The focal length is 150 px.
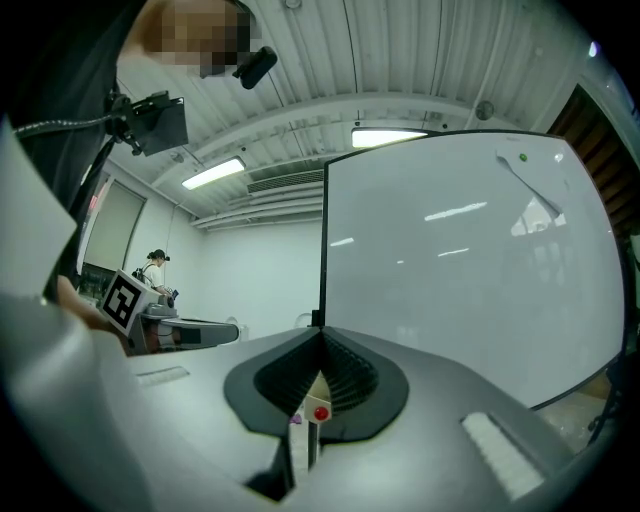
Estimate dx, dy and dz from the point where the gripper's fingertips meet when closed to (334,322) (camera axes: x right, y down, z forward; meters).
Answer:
(0.043, 0.138, 0.289)

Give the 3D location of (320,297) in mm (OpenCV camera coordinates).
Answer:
(-3, 129, 434)

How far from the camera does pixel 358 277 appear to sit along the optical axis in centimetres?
39.8

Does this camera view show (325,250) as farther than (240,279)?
No

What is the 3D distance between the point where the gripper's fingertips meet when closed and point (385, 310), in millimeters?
301

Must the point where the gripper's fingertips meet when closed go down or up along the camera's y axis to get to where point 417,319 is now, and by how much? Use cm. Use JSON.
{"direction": "down", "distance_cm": 10.1}

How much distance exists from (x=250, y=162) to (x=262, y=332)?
8.886ft

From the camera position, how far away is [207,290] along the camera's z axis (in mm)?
2810

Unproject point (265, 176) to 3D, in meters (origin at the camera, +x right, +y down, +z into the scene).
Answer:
(-0.858, -1.188, 2.094)

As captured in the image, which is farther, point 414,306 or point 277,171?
point 277,171

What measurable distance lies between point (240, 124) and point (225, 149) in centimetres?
52.9

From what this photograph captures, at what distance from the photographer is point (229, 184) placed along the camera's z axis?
7.259ft

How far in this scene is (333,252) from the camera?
45.4 centimetres

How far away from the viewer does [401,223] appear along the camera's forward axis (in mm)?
376

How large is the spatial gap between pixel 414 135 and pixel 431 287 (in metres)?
1.449

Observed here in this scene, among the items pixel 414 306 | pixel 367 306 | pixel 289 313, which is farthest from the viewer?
pixel 289 313

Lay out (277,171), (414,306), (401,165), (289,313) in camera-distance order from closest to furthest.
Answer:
(414,306)
(401,165)
(277,171)
(289,313)

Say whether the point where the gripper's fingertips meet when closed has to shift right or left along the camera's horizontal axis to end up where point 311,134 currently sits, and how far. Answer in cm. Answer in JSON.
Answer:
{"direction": "left", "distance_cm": 10.4}

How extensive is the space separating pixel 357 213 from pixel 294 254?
2243 millimetres

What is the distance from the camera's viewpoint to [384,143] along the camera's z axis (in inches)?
18.21

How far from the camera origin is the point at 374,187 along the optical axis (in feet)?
1.449

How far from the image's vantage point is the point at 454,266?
288 millimetres

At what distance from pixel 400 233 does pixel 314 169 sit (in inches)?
77.77

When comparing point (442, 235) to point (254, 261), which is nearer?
point (442, 235)

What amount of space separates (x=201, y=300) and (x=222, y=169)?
2829mm

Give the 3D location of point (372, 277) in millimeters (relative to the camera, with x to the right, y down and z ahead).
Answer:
(133, 62, 380)

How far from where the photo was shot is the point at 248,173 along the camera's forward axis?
6.619 feet
